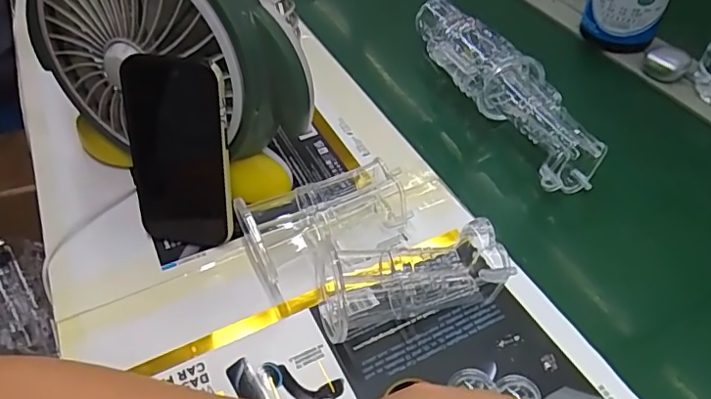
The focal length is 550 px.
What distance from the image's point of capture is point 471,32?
585mm

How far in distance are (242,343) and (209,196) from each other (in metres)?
0.20

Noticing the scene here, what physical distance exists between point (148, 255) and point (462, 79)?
32.5 cm

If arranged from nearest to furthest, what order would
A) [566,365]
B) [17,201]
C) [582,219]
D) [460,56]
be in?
1. [566,365]
2. [582,219]
3. [460,56]
4. [17,201]

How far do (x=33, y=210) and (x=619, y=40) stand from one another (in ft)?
2.45

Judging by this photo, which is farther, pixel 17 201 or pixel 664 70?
pixel 17 201

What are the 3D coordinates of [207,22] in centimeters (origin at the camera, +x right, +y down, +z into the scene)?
(-10.1, -12.0, 37.0)

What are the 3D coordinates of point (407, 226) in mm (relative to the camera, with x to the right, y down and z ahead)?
(44, 22, 454)

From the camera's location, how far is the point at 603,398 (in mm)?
357

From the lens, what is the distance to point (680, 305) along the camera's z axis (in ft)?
1.45

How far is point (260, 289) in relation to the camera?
419 millimetres

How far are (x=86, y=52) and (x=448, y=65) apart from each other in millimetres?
331

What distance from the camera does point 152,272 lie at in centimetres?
43.4

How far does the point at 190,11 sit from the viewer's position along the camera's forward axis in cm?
38.2

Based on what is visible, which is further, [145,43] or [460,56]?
[460,56]

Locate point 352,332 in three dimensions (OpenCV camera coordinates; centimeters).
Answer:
(-0.2, 9.6, 39.1)

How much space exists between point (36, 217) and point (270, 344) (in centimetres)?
46.4

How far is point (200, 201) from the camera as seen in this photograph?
1.825ft

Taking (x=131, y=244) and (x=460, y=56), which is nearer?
(x=131, y=244)

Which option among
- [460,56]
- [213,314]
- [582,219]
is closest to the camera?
[213,314]

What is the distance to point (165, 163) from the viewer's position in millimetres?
525

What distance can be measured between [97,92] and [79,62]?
34 mm

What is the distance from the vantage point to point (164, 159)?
521 mm
